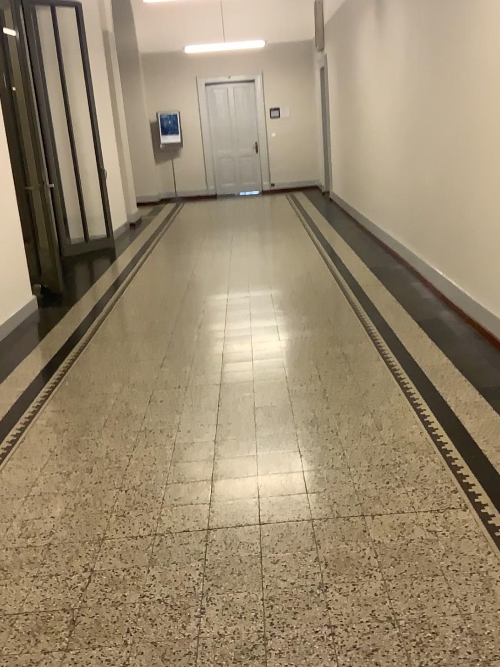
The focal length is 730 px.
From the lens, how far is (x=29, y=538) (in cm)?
291

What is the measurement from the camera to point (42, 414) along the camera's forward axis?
13.5ft

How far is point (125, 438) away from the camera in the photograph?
3729mm

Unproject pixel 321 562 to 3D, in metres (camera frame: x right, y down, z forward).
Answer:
(0.25, 0.80, 2.58)

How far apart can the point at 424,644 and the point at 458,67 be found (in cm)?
393

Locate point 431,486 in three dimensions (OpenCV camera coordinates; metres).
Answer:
(0.75, 0.63, 3.02)

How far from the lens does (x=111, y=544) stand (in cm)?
282

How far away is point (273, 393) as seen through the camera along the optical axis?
415 centimetres

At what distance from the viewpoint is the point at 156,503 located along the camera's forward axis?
10.1 ft

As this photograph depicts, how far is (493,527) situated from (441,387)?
58.0 inches

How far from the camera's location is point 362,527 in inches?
109

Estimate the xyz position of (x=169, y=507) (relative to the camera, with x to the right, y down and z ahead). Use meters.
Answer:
(-0.33, 0.71, 3.05)

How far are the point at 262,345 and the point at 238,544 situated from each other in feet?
7.78

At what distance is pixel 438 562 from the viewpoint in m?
2.52

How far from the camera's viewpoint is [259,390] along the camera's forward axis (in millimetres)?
4211
